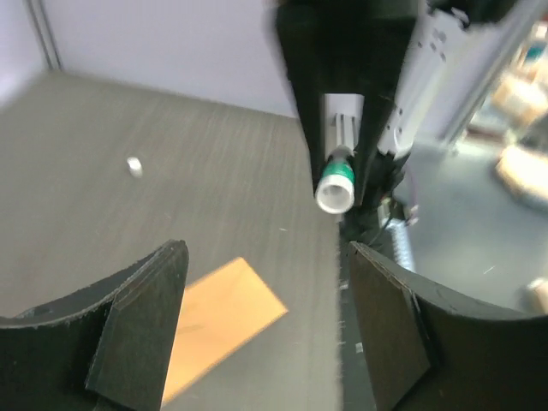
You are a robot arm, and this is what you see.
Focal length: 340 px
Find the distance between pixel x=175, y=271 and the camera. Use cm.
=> About 13.1 cm
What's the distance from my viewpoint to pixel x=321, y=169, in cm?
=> About 21.5 cm
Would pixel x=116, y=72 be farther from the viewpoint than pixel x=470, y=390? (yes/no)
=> Yes
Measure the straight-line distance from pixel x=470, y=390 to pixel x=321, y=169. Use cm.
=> About 16.3 cm
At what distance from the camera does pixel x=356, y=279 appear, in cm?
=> About 13.5 cm
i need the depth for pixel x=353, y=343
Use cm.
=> About 46.3 cm
